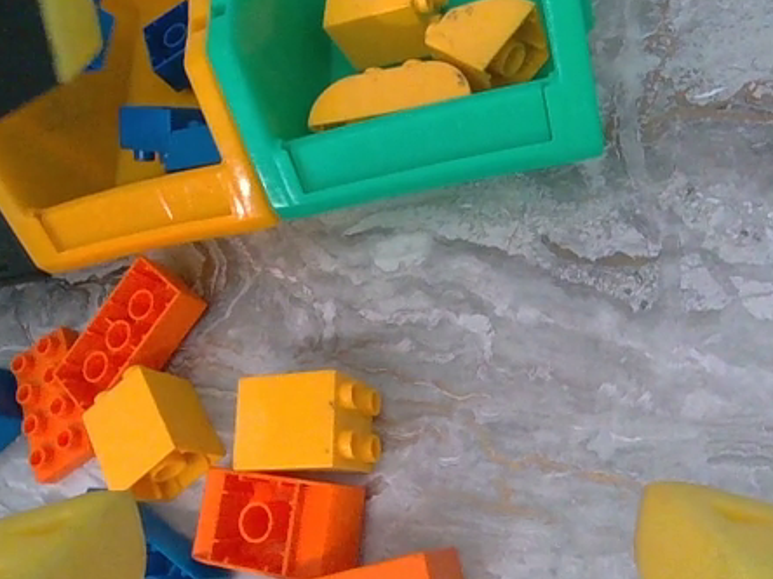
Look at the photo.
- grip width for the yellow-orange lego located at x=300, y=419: 3.1 centimeters
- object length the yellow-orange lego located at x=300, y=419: 4.7 centimeters
